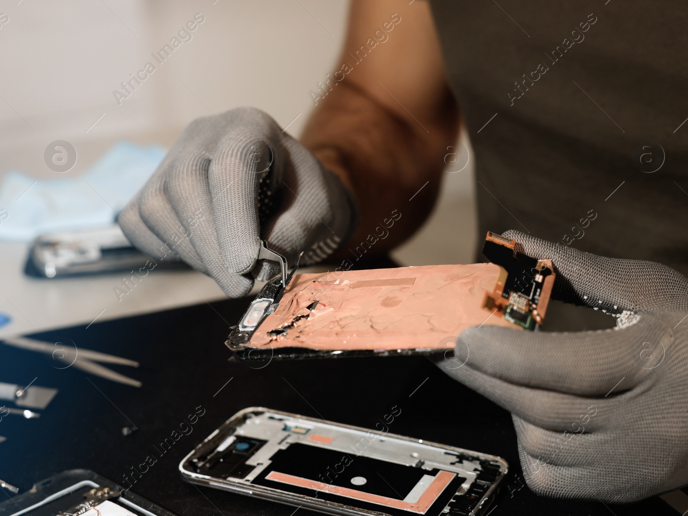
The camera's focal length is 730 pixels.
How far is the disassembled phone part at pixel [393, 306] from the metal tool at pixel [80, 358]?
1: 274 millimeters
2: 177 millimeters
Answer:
2
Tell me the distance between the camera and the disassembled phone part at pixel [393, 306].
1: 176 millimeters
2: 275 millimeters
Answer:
2
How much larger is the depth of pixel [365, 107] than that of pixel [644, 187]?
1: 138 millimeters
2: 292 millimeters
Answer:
1
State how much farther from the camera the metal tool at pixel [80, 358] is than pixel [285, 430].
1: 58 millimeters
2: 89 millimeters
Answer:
1
